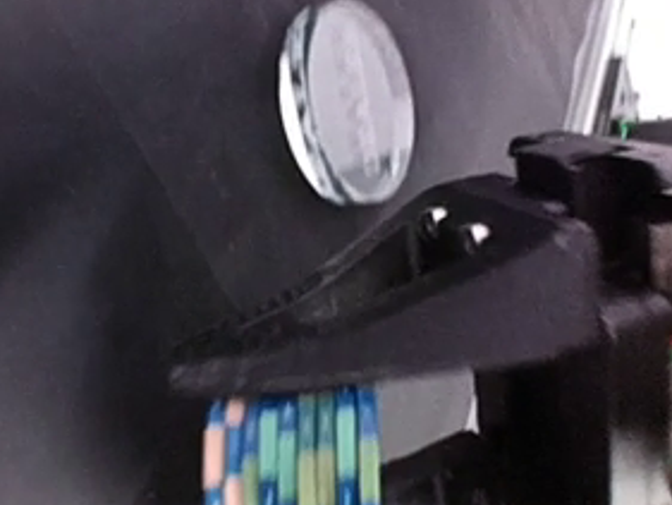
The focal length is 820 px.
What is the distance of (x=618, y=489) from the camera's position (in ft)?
0.470

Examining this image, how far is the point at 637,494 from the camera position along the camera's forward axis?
14.5 cm

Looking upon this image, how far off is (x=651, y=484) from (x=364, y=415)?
5.9 cm

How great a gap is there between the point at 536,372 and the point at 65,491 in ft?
0.314

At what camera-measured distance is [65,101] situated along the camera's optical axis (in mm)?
156

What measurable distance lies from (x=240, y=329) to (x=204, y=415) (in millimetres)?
39

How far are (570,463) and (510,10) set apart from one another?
0.276 meters

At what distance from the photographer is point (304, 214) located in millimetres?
223

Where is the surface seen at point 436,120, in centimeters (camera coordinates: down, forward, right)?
(-4.8, 29.6, 3.7)

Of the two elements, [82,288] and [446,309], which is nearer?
[446,309]

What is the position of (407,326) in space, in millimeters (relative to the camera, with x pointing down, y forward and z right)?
(13, 138, 12)

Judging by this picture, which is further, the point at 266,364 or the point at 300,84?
the point at 300,84

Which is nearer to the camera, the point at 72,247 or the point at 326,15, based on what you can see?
the point at 72,247

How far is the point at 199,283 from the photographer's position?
18.6 centimetres

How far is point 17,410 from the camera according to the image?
0.142 metres

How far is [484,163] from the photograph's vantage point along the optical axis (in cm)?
33.1

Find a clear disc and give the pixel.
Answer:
[350, 96]

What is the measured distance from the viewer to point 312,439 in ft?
0.450
